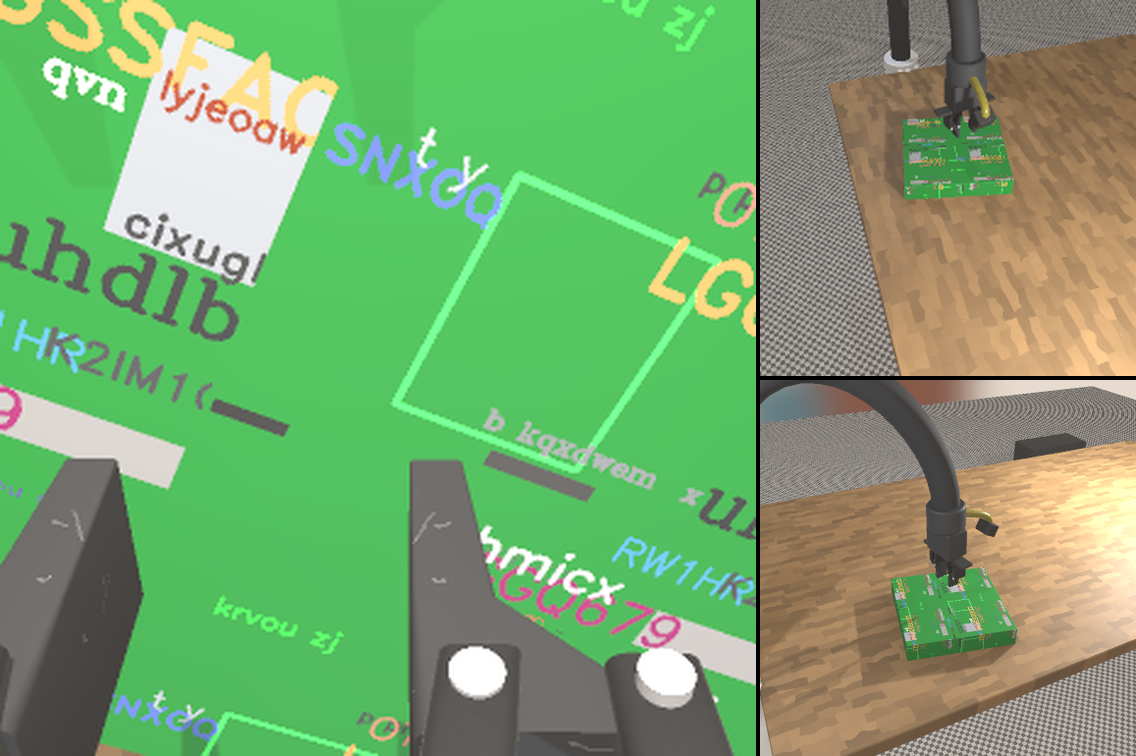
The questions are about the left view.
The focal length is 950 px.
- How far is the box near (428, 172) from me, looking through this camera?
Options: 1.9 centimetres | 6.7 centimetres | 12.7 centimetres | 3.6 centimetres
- 12.7 centimetres
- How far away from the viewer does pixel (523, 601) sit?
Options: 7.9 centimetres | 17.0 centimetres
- 17.0 centimetres
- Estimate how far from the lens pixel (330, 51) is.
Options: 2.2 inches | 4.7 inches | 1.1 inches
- 4.7 inches
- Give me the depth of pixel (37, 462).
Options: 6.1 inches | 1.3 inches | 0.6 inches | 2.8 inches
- 6.1 inches
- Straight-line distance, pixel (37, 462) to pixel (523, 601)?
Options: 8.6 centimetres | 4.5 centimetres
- 8.6 centimetres
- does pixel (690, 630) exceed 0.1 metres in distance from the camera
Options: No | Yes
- Yes
